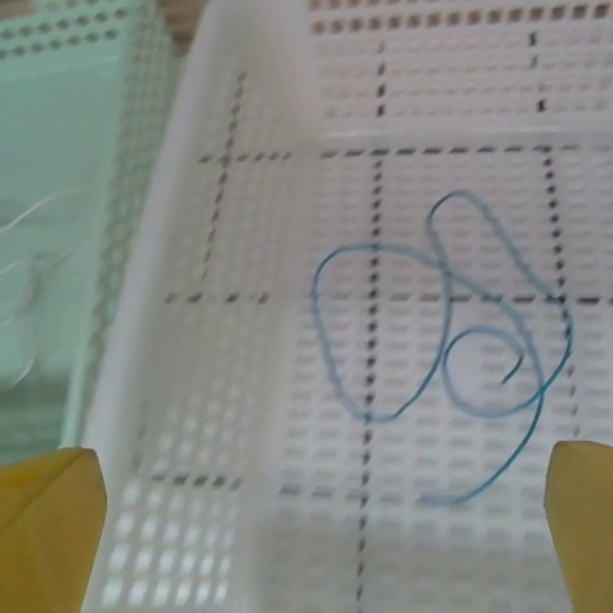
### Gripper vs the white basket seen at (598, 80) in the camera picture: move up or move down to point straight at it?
Up

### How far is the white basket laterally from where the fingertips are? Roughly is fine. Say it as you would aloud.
Sixteen centimetres to the right

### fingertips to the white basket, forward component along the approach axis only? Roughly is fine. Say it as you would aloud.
Twenty-seven centimetres

